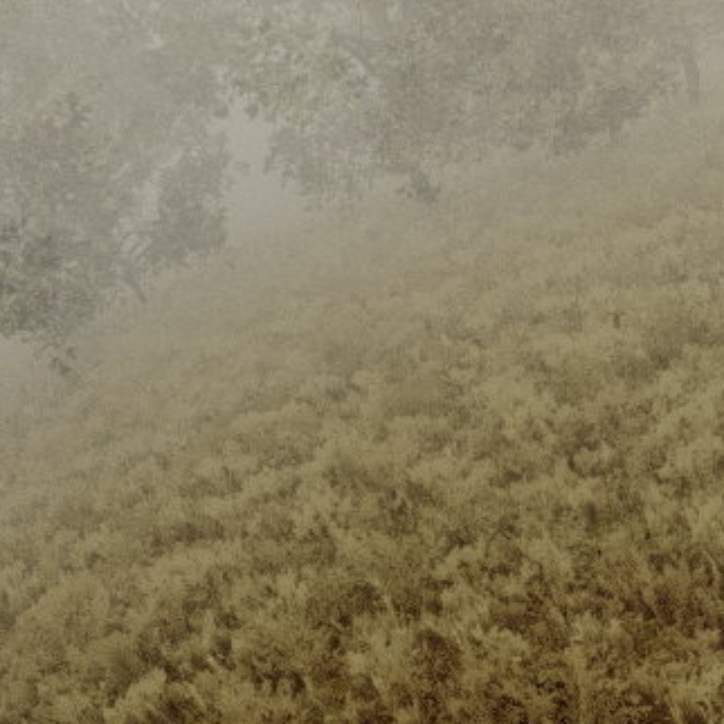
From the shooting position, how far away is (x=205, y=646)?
19.0 feet

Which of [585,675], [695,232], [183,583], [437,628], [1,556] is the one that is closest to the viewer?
[585,675]

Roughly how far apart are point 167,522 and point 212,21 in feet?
47.0

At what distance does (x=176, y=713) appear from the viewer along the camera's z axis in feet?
18.4

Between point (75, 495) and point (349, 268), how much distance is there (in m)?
9.47

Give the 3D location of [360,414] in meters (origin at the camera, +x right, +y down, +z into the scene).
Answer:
(-0.05, 0.69, 9.24)

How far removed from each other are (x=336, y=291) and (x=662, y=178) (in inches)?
261

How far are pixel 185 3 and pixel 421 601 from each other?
16.5 metres

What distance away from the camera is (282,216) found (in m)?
33.9

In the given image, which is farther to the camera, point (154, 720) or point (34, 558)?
point (34, 558)

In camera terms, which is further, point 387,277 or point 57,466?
point 387,277

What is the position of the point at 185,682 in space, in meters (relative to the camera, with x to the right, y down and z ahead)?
(-1.40, 2.52, 5.50)

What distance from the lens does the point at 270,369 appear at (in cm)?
1273

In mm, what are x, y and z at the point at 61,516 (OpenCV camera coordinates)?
(-4130, 2114, 9530)

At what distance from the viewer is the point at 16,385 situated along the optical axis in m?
19.6

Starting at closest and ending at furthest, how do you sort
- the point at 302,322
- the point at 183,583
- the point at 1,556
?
the point at 183,583
the point at 1,556
the point at 302,322

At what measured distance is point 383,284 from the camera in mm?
15558

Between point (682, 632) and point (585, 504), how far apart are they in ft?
4.65

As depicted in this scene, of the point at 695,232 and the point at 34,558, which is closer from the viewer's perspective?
the point at 34,558

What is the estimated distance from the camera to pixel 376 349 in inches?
457

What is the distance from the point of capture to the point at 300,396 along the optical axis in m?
10.3

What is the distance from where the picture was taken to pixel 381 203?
2367 centimetres

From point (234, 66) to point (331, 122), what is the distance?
5.72 meters
